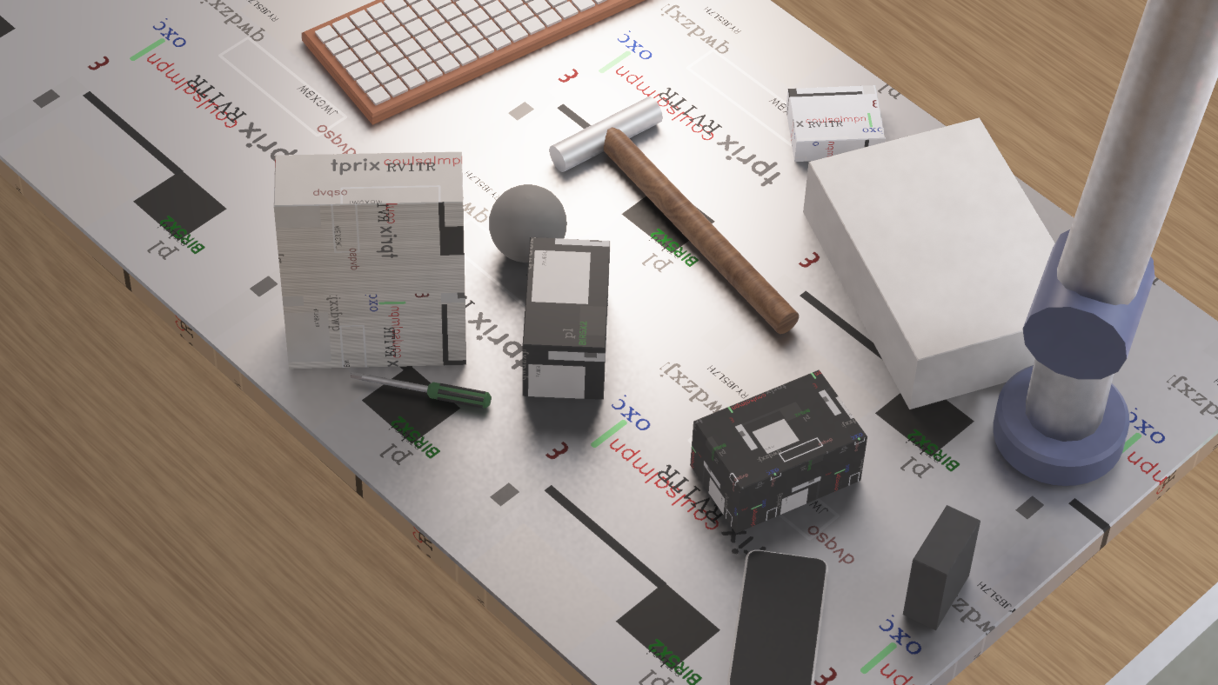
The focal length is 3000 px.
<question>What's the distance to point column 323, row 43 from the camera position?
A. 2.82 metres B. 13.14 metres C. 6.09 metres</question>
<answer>A</answer>
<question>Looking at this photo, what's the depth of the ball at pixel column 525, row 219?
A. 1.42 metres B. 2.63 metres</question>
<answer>B</answer>
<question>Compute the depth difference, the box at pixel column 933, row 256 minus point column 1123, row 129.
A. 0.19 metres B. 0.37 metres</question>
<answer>B</answer>
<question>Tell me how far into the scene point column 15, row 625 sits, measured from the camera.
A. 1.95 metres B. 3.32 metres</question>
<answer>B</answer>
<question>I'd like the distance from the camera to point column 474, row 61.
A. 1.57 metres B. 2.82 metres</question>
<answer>B</answer>
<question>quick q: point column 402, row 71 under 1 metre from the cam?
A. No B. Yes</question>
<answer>A</answer>
